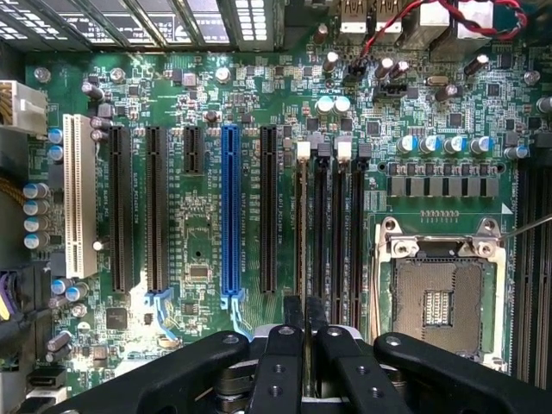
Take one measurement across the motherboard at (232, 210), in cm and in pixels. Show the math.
Real size ≈ 26.5 cm
Endpoints: (34, 221), (516, 196)
Size in the image = √((516 - 34)² + (221 - 196)²) = 483 px
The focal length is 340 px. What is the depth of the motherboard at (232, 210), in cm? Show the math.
Distance = focal length × real size / size in the image = 340 × 26.5 / 483 = 18.7 cm
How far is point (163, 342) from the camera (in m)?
0.19
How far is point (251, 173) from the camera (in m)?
0.19
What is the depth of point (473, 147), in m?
0.18
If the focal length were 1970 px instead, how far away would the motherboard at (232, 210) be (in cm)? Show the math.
Distance = focal length × real size / size in the image = 1970 × 26.5 / 483 = 108.1 cm
